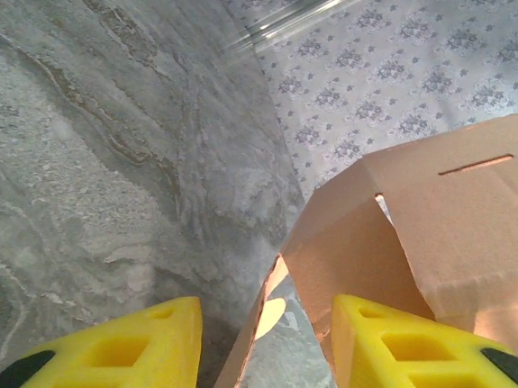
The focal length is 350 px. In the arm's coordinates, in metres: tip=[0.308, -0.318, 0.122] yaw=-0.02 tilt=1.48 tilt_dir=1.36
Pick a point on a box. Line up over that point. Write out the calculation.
Box: at (435, 228)
Spot straight below the gripper: (264, 315)
Error right in the image ≈ 0.003 m
Error up in the image ≈ 0.013 m
Image right, in the arm's axes = (cos(yaw), sin(yaw)) = (cos(-0.02), sin(-0.02)) = (1.000, -0.020)
Image up, in the arm's axes = (-sin(yaw), cos(yaw)) = (0.020, 1.000)
Move = error right × image right + error up × image up = 0.003 × (1.000, -0.020) + 0.013 × (0.020, 1.000) = (0.003, 0.013) m
Goal = tip + move = (0.308, -0.318) + (0.003, 0.013) = (0.311, -0.305) m
Distance to move = √(0.003² + 0.013²) = 0.013 m
Already lined up (within 0.02 m)? 0.013 < 0.02, so yes
